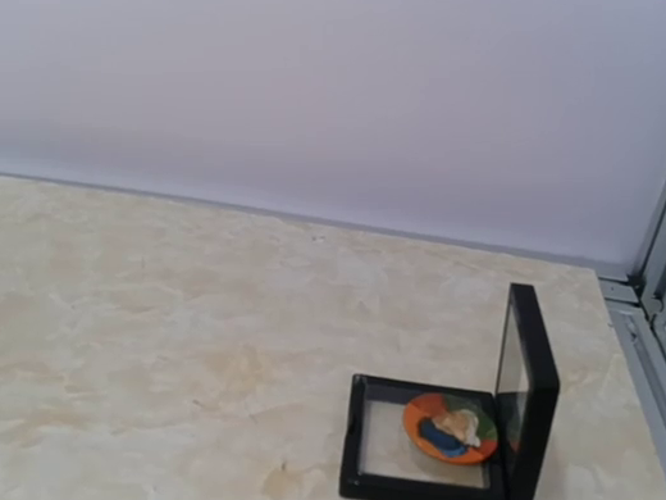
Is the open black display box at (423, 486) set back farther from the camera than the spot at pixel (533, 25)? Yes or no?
no
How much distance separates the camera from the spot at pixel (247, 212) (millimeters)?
507
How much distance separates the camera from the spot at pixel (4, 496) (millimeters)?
235
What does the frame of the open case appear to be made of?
The frame appears to be made of black plastic.
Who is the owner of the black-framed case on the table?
The photo does not show who owns the case.
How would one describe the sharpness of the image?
The image is somewhat soft and lacks fine detail.
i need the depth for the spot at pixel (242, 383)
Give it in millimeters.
311
